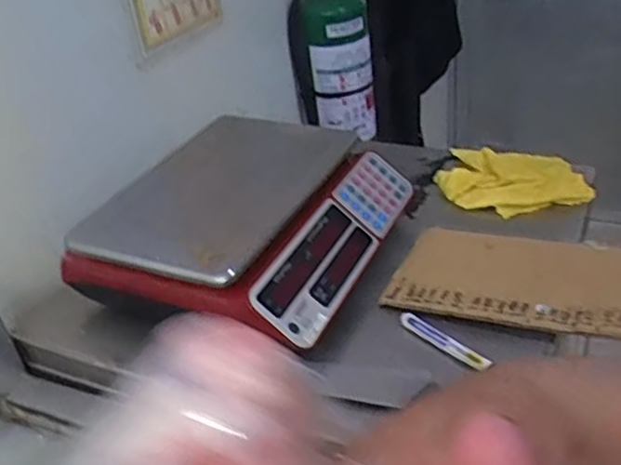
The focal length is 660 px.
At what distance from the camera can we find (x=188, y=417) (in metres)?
0.15

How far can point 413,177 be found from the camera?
1018 millimetres

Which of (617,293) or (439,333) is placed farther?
(617,293)

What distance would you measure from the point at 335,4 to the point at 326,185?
57.4cm

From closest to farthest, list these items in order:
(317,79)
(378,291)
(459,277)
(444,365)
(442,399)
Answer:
(442,399)
(444,365)
(378,291)
(459,277)
(317,79)

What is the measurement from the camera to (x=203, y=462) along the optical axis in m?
0.15

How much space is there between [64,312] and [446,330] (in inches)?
17.49

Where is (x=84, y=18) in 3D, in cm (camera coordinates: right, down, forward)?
(-29.2, -27.6, 85.1)

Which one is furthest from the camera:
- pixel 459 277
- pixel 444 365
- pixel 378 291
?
pixel 459 277

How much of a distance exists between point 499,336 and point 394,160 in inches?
15.66

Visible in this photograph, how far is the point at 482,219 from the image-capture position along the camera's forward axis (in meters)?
0.92

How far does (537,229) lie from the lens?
919 mm

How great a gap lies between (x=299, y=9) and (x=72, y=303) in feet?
2.49

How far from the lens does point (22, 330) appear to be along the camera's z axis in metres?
0.80

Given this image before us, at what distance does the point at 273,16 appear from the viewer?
50.77 inches

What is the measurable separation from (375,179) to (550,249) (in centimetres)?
23.7

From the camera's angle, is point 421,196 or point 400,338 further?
point 421,196

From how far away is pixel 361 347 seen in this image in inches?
28.09

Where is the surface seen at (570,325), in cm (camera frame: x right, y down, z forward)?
(26.8, 9.5, 67.9)

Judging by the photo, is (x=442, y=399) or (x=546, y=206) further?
(x=546, y=206)

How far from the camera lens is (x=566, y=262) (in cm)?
81.8

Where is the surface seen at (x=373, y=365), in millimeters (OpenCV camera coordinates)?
(66, 138, 690)

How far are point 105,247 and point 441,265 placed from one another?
1.422 ft
